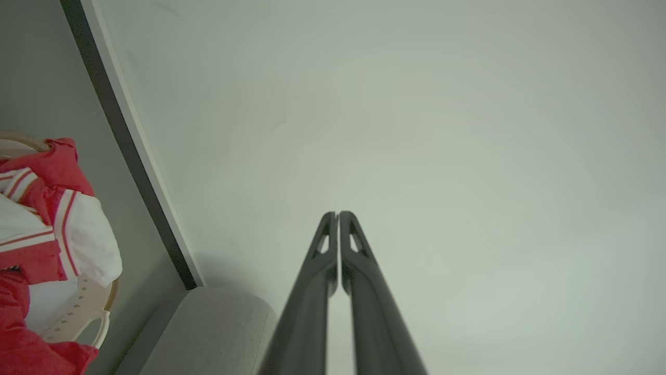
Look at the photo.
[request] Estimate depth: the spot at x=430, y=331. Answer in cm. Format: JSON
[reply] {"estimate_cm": 93.7}
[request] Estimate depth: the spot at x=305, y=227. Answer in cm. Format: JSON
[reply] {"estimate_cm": 69.3}
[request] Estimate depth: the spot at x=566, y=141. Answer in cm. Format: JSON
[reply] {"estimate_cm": 53.6}
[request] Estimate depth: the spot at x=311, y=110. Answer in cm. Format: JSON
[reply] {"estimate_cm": 52.5}
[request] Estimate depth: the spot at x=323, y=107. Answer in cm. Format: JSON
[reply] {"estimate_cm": 52.1}
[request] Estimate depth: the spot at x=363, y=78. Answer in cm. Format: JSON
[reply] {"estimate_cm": 49.1}
